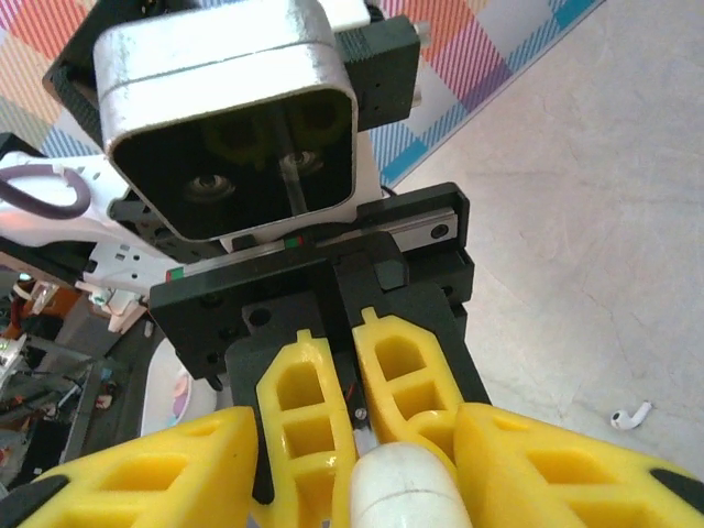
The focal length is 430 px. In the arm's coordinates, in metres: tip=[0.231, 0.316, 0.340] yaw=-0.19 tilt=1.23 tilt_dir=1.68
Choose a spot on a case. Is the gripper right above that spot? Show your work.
Case: at (402, 488)
Spot straight below the gripper: (360, 431)
Error right in the image ≈ 0.015 m
Error up in the image ≈ -0.014 m
Image right, in the arm's axes = (cos(yaw), sin(yaw)) = (cos(-0.19), sin(-0.19)) = (0.982, -0.189)
Image up, in the arm's axes = (-sin(yaw), cos(yaw)) = (0.189, 0.982)
Move = error right · image right + error up · image up = 0.015 · (0.982, -0.189) + (-0.014) · (0.189, 0.982) = (0.012, -0.017) m
New position = tip + move = (0.231, 0.316) + (0.012, -0.017) = (0.243, 0.299) m
Distance to move = √(0.012² + (-0.017)²) = 0.021 m
Lined up (within 0.02 m)? 0.021 ≥ 0.02, so no
